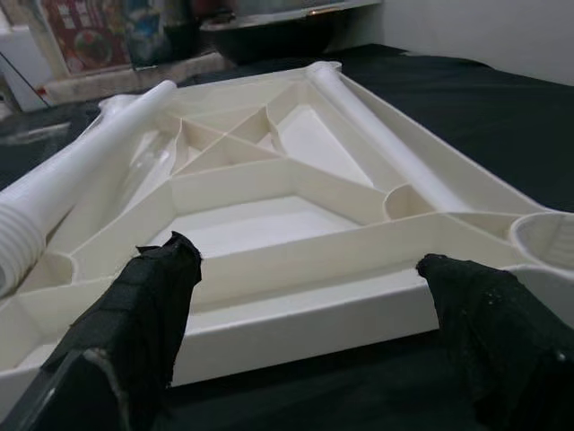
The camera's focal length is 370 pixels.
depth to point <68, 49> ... 937 mm
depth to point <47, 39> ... 921 mm
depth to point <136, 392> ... 66 mm
